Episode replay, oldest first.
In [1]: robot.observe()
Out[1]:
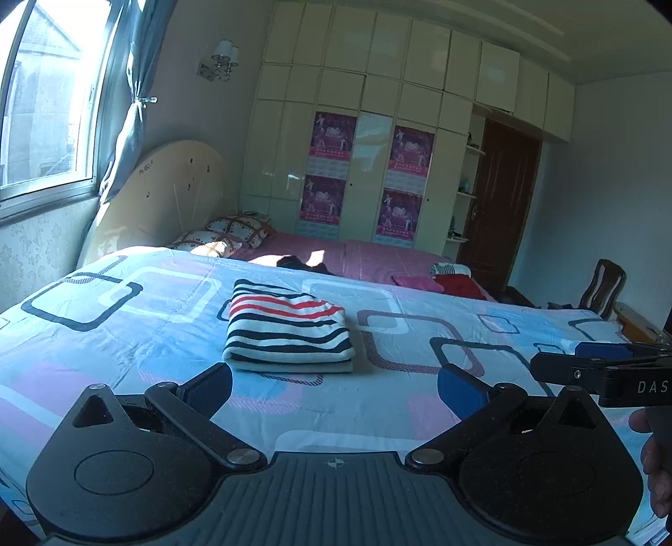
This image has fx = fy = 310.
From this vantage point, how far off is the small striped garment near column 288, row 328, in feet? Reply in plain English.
Close to 1.9ft.
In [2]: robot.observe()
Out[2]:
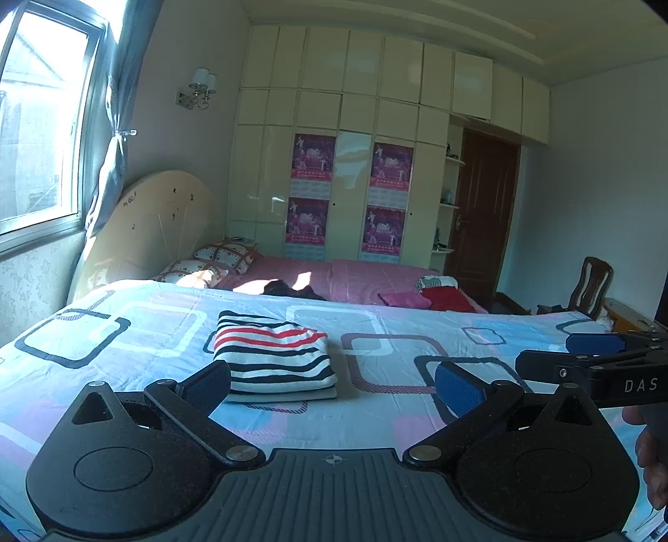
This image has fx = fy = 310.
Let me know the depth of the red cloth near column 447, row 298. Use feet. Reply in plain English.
Somewhere near 6.0ft.
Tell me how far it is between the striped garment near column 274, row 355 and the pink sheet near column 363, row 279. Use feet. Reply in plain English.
Best guess: 5.2ft.
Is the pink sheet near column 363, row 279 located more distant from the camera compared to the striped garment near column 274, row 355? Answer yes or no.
yes
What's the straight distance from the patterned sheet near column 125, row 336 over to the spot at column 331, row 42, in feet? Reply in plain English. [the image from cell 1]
Best guess: 10.4ft.
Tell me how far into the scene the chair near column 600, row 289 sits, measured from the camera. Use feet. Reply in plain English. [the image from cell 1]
Close to 7.0ft.
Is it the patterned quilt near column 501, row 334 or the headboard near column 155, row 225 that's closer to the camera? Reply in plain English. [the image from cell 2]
The patterned quilt is in front.
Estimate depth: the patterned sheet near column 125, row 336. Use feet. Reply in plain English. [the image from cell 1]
1.7ft or so.
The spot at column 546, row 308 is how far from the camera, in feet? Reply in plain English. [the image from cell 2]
Somewhere near 8.2ft.
